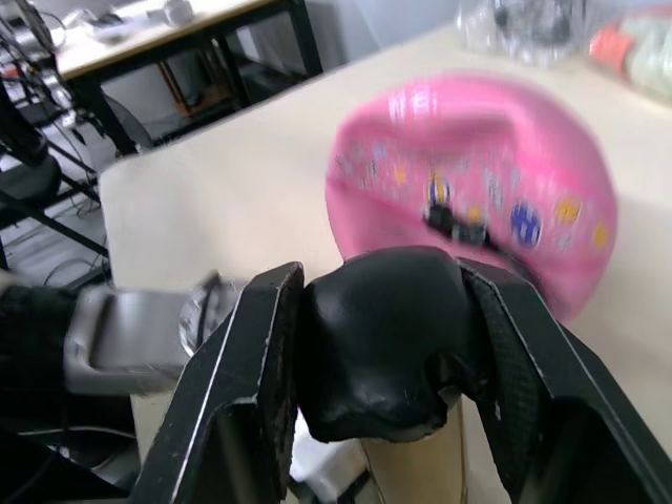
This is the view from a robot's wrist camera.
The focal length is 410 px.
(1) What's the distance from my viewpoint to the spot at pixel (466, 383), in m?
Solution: Depth: 0.069 m.
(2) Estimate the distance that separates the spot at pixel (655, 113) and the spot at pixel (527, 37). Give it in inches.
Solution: My estimate is 8.7 in.
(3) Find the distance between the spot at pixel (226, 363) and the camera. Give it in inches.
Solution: 2.5 in or so.
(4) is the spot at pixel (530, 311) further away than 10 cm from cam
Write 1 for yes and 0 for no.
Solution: 0
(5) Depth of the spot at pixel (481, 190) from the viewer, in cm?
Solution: Approximately 21.8 cm.
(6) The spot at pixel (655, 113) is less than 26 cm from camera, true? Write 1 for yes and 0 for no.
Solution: 0
